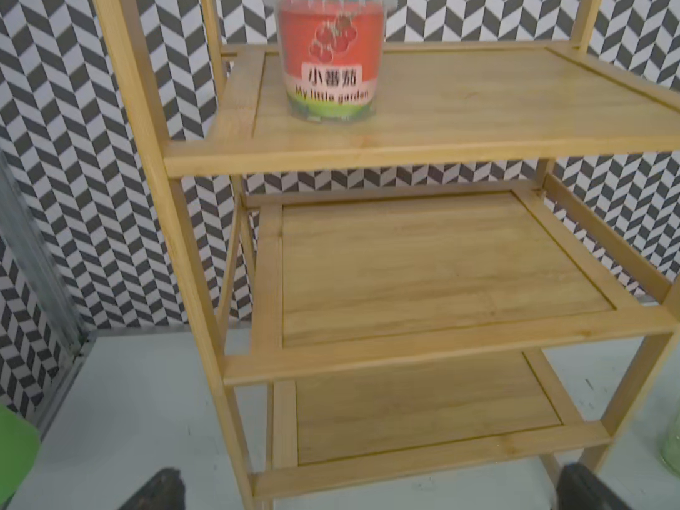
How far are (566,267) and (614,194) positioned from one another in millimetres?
449

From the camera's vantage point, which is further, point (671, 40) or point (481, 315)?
point (671, 40)

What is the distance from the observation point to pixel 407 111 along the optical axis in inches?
9.95

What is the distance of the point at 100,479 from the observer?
1.773ft

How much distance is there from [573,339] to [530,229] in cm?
13.2

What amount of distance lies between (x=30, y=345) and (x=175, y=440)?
0.29 metres

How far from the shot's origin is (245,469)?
338mm

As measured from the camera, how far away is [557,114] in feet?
0.81

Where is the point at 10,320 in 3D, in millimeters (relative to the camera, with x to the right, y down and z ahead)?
(-478, 90, 629)

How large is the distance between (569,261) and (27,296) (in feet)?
2.45

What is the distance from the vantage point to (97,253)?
0.67 meters

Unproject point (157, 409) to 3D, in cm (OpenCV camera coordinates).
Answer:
(-25.6, 20.5, 61.1)

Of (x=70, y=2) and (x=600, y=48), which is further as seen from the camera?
(x=600, y=48)

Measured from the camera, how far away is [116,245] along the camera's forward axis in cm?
66.5

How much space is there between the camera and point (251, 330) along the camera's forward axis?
306 millimetres

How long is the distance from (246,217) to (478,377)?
28.7cm

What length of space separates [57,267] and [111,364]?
16.9cm

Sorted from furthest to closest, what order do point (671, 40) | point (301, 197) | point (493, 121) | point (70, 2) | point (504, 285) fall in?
point (671, 40) > point (70, 2) > point (301, 197) > point (504, 285) > point (493, 121)

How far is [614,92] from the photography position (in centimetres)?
28.2

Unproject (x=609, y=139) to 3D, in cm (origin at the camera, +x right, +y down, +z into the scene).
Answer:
(14.3, -5.8, 21.8)

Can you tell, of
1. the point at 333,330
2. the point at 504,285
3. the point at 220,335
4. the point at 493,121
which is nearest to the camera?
the point at 493,121

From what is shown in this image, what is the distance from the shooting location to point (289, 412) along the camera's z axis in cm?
41.8

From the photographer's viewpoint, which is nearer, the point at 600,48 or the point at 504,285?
the point at 504,285
